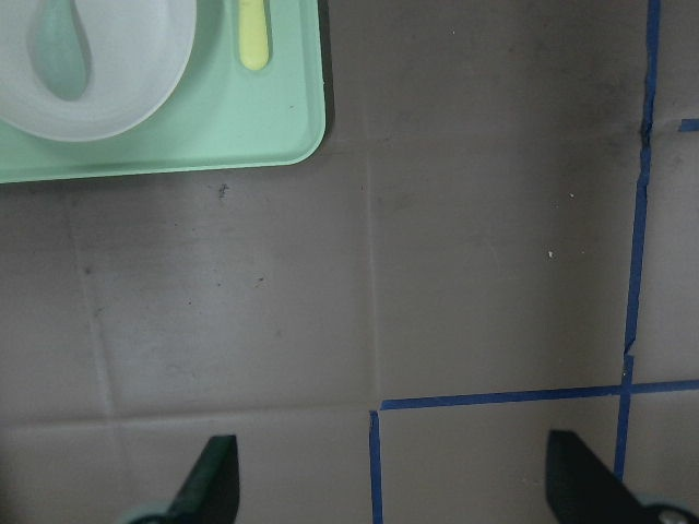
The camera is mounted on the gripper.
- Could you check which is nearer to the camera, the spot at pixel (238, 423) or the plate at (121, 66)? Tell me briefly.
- It's the plate at (121, 66).
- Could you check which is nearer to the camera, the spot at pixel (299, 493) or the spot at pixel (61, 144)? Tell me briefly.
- It's the spot at pixel (61, 144).
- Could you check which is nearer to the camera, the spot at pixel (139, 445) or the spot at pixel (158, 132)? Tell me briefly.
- It's the spot at pixel (158, 132).
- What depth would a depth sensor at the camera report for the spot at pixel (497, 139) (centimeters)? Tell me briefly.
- Roughly 41.5 centimeters from the viewpoint.
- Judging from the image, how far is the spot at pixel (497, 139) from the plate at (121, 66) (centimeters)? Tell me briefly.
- roughly 30.3 centimeters
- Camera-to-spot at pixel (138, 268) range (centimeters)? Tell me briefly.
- Approximately 43.4 centimeters.
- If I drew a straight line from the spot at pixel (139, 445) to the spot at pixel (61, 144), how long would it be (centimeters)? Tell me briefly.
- Somewhere around 27.8 centimeters.
